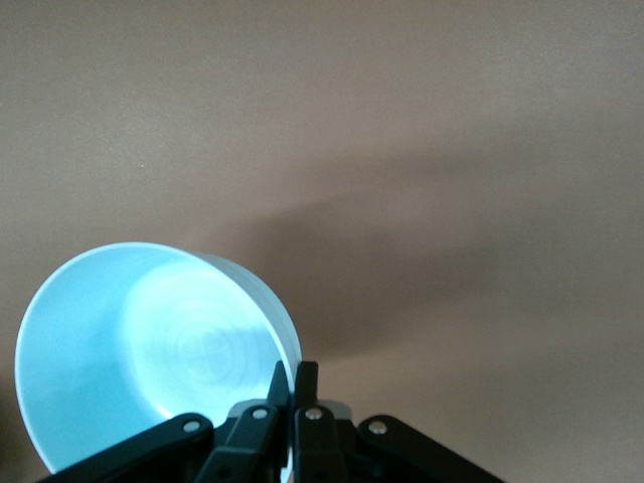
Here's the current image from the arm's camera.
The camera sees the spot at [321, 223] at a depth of 283mm.
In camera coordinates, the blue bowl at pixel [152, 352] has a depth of 191mm.
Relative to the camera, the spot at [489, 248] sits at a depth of 290mm.
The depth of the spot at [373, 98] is 265mm.
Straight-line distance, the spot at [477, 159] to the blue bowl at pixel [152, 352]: 240mm.
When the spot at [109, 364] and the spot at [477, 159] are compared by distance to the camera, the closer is the spot at [109, 364].
